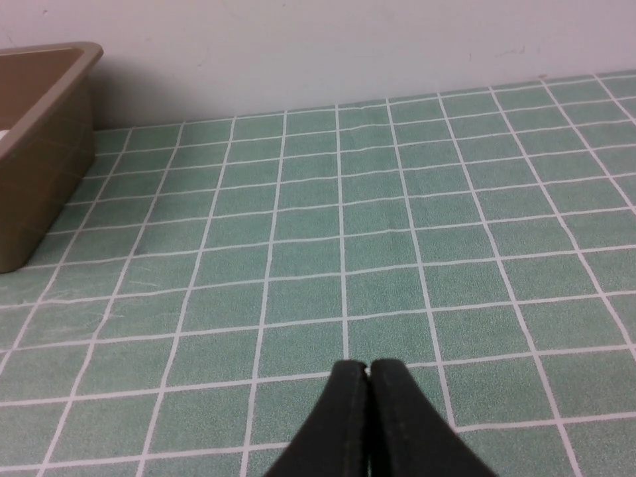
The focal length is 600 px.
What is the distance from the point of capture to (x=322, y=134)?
0.53m

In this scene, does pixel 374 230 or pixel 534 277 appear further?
pixel 374 230

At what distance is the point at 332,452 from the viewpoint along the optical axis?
81mm

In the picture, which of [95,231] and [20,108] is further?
[20,108]

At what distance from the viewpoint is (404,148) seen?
1.626ft

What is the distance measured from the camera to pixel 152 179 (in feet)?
1.64

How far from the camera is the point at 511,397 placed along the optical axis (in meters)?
0.28

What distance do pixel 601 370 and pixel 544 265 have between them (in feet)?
0.27

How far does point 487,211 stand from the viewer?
0.41 meters

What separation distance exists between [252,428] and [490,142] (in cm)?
31.1

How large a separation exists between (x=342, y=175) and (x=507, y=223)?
0.14 metres

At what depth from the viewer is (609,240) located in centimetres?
36.8

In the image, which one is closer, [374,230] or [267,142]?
[374,230]

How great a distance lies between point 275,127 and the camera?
1.819 ft

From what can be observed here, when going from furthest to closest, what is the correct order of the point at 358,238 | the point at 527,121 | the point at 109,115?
1. the point at 109,115
2. the point at 527,121
3. the point at 358,238

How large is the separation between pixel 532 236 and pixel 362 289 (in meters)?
0.12

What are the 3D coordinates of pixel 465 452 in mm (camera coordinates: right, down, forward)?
(20, 29, 80)

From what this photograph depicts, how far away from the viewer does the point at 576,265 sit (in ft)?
1.16

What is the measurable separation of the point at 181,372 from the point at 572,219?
0.26 meters

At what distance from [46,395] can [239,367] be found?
10.2 cm

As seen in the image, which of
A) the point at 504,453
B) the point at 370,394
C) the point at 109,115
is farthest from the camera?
the point at 109,115

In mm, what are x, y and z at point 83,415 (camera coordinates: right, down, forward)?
(-119, 90, 311)

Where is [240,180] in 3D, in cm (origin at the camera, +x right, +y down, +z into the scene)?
(-6.1, -4.6, 48.4)
